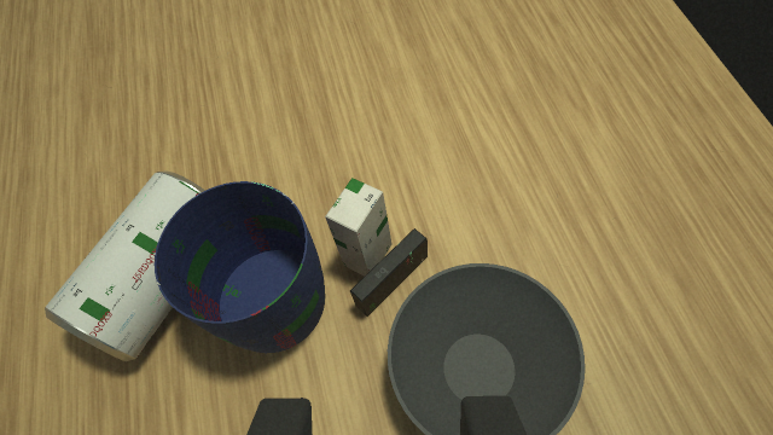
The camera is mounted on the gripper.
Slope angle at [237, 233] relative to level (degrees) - 85 deg
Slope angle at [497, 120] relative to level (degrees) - 0 deg
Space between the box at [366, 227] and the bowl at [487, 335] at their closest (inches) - 1.6in
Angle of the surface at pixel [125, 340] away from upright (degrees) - 19 deg
